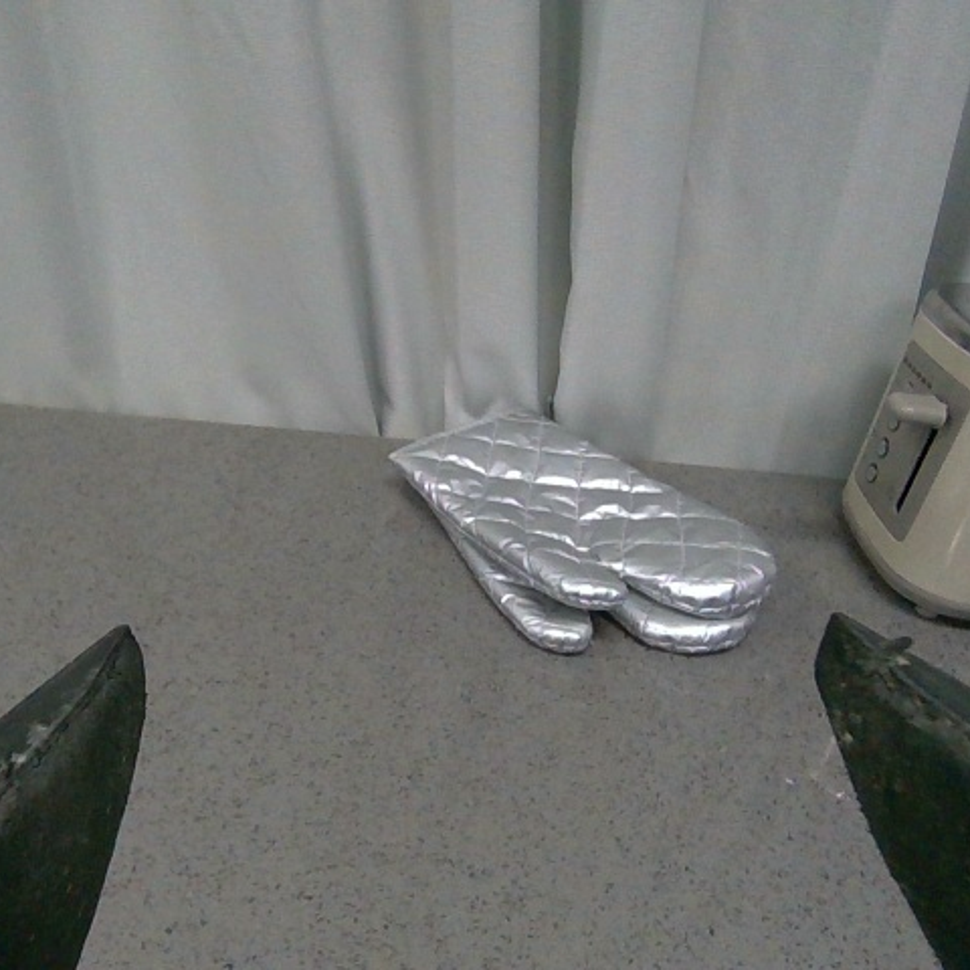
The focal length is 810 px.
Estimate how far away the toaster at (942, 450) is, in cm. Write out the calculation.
Physical span ≈ 21.7 cm
Endpoints: (942, 287), (942, 615)
Span in the image = 615 − 287 = 328 px
Depth = focal length × physical span ÷ span in the image = 810 × 21.7 ÷ 328 = 53.6 cm
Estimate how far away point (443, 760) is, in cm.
43.3
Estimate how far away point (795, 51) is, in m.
0.52
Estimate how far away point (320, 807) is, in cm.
40.7
